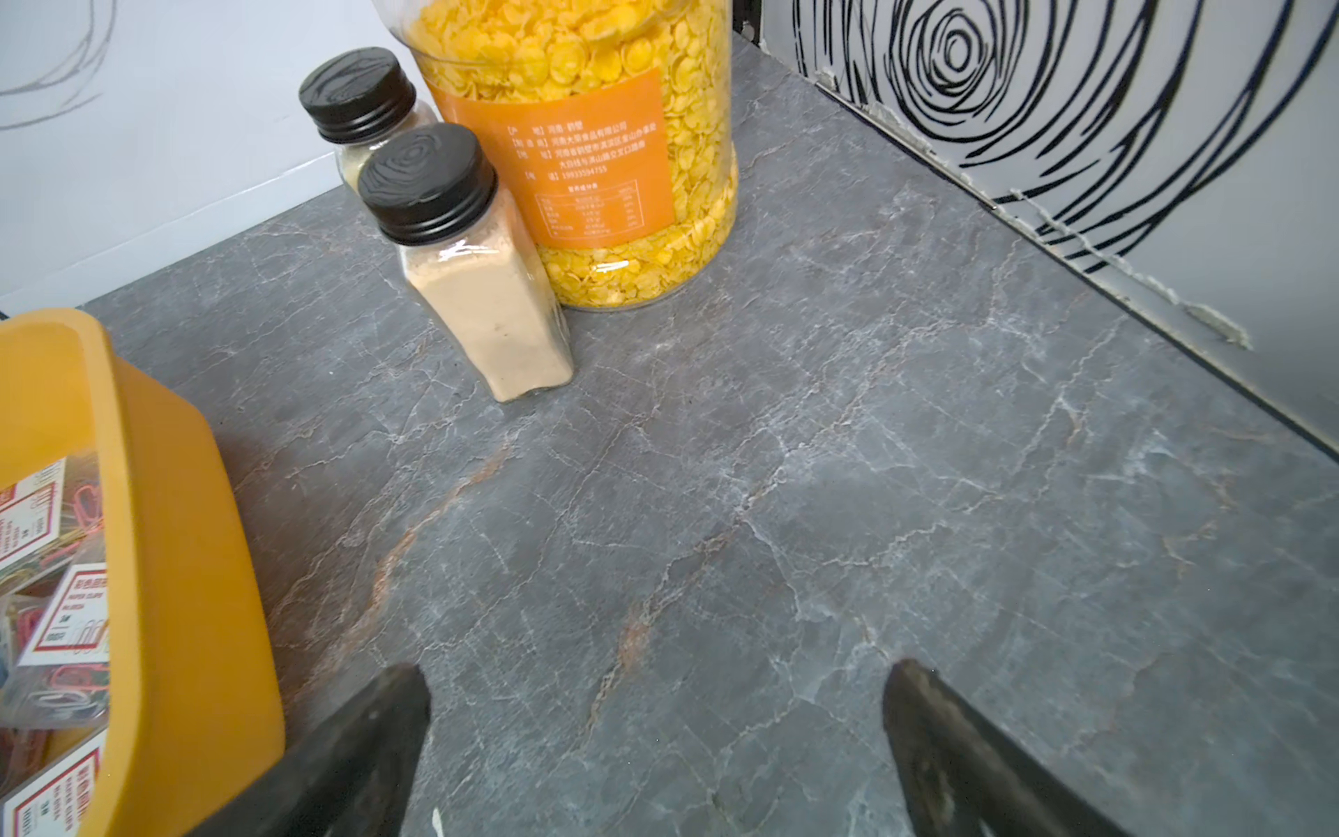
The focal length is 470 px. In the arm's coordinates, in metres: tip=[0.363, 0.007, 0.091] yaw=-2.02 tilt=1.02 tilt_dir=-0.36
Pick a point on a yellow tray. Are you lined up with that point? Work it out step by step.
Yellow tray: at (197, 713)
Spot straight below the gripper: (691, 702)
Error right in the image ≈ -0.143 m
Error up in the image ≈ -0.005 m
Image right, in the arm's axes = (cos(yaw), sin(yaw)) = (cos(-2.02), sin(-2.02)) = (-0.434, -0.901)
Image up, in the arm's axes = (-sin(yaw), cos(yaw)) = (0.901, -0.434)
Move = error right * image right + error up * image up = -0.143 * (-0.434, -0.901) + (-0.005) * (0.901, -0.434) = (0.058, 0.131) m
New position = tip + move = (0.363, 0.007) + (0.058, 0.131) = (0.421, 0.138) m
Distance to move = sqrt(0.058^2 + 0.131^2) = 0.143 m
Lined up (within 0.02 m)? 0.143 >= 0.02, so no
